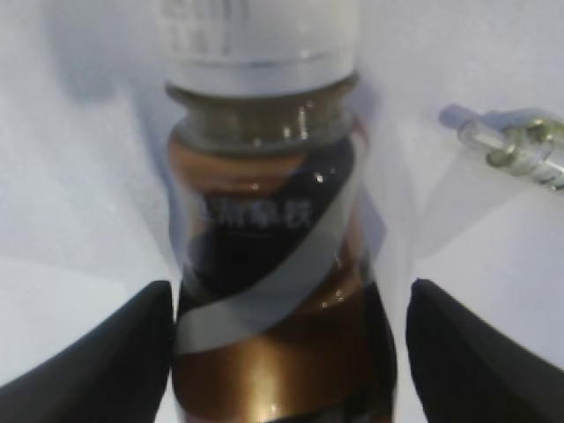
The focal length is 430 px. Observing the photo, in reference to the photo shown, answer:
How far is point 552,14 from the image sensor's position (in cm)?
9.2

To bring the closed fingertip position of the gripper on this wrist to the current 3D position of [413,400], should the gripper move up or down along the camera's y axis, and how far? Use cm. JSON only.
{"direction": "down", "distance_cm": 5.2}

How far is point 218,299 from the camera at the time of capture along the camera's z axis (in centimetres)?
7.6

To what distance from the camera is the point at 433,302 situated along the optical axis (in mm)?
103

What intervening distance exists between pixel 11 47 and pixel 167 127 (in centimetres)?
3.5

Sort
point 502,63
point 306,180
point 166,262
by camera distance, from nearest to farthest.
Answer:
point 306,180, point 502,63, point 166,262

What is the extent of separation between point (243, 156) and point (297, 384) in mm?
44

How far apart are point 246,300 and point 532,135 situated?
78mm

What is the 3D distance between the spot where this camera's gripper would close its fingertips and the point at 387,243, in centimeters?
3.4

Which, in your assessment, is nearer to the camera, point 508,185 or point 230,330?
point 230,330

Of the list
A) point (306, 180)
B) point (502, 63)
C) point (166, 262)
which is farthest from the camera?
point (166, 262)

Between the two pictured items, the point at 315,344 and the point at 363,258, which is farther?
the point at 363,258

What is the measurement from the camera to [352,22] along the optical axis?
0.294 ft

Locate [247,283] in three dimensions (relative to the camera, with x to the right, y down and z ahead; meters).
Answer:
(-0.006, 0.015, 0.073)

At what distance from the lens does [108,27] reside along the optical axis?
89 millimetres

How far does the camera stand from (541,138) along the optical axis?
0.103 metres

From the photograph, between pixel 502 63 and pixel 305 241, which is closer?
pixel 305 241

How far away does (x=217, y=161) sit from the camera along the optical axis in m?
0.066

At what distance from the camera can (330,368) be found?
80mm

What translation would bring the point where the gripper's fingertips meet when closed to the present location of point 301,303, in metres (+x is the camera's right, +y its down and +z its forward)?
(0.001, -0.013, -0.046)

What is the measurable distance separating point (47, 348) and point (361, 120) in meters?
0.130

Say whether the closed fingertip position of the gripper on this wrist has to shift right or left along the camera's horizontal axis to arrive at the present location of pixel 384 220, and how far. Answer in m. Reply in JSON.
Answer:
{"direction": "right", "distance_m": 0.026}

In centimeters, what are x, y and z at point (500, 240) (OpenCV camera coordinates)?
(6.4, 1.3, 12.9)

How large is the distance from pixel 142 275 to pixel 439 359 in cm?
8.5

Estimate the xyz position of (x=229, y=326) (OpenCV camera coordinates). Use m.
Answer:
(-0.010, 0.023, 0.078)

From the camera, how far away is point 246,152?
0.214ft
